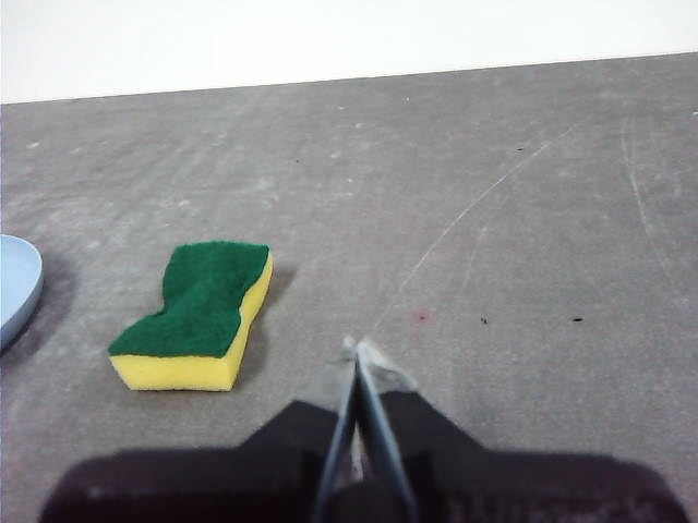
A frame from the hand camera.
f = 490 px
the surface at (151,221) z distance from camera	43.7 centimetres
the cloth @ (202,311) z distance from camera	27.8 centimetres
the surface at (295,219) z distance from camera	41.4 centimetres
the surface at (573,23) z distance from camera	66.3 centimetres
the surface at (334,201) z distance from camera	43.5 centimetres
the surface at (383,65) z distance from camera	72.3 centimetres
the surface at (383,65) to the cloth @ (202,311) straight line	55.9 centimetres
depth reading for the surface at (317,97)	67.9 centimetres
